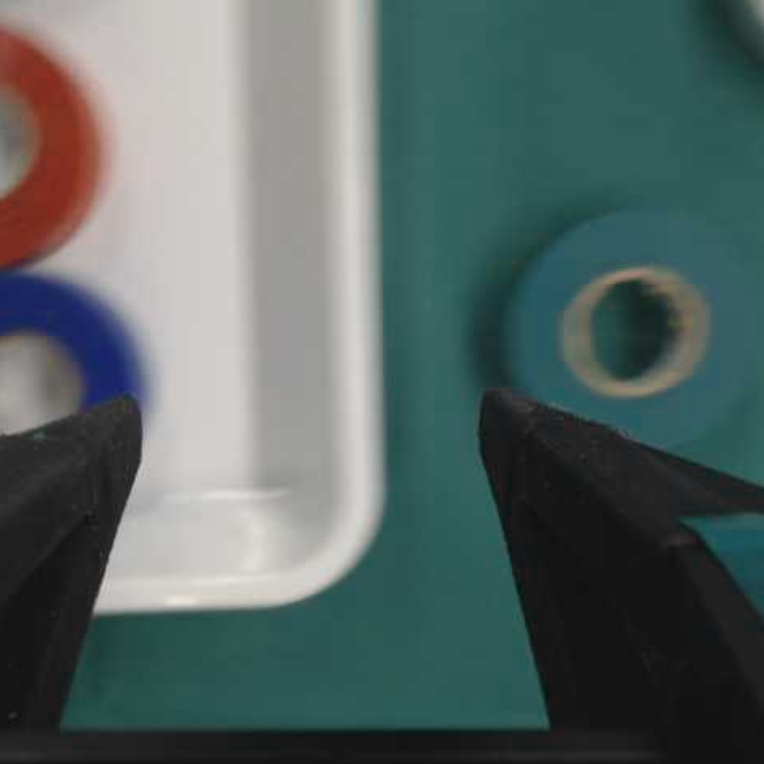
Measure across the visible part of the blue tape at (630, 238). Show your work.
True span: about 6.9 cm
Edge pixels: (527, 274), (752, 364)
Span in pixels = sqrt((752 - 527)^2 + (364 - 274)^2) = 242 px
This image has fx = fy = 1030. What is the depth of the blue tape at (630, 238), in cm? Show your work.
Distance from the camera = focal length * true span / span in pixels = 1030 * 6.9 / 242 = 29.4 cm
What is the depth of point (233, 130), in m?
0.32
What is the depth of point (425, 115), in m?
0.32
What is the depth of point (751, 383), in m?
0.31
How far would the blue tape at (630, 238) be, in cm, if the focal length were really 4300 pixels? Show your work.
Distance from the camera = focal length * true span / span in pixels = 4300 * 6.9 / 242 = 122.6 cm
